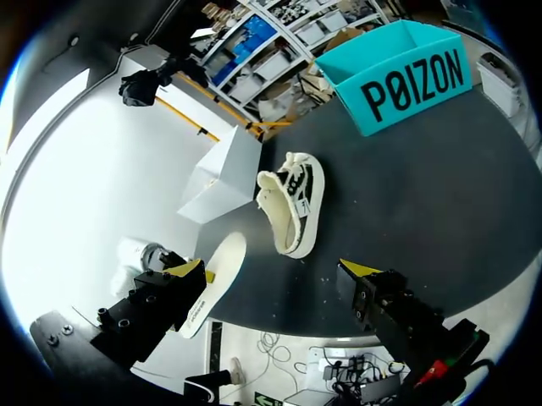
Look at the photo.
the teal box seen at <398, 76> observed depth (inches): 9
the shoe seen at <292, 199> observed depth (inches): 13
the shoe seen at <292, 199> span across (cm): 14
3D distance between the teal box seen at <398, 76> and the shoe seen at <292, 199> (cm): 35
